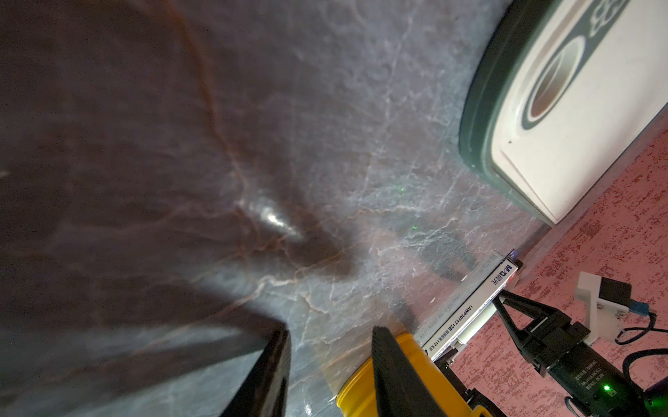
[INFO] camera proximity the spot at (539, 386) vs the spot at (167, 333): the spot at (167, 333)
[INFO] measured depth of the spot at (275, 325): 90 mm
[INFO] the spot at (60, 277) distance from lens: 42 mm
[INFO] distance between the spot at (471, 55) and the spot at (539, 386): 929 mm
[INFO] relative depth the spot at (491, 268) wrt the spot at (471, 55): 199 mm
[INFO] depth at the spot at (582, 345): 278 mm
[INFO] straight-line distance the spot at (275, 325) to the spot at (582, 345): 389 mm
